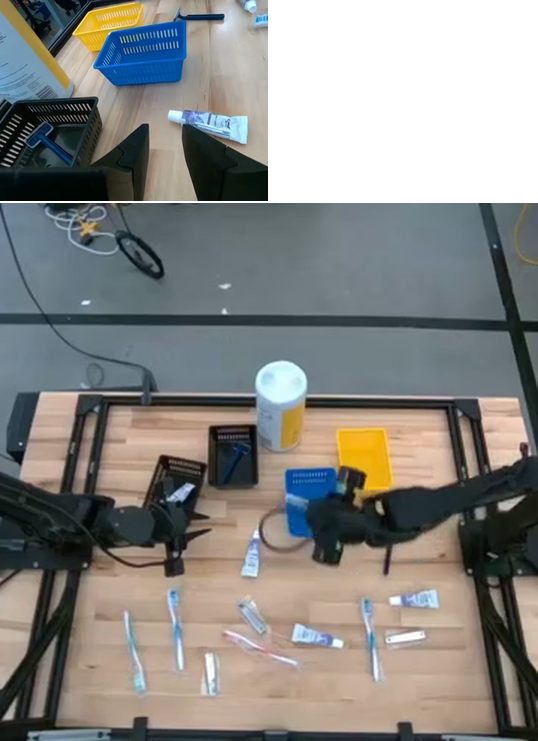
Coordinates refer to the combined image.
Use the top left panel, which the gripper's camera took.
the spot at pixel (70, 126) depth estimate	12.2 in
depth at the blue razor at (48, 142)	11.1 in
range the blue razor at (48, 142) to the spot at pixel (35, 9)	130.8 in
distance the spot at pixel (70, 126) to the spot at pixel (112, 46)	6.8 in
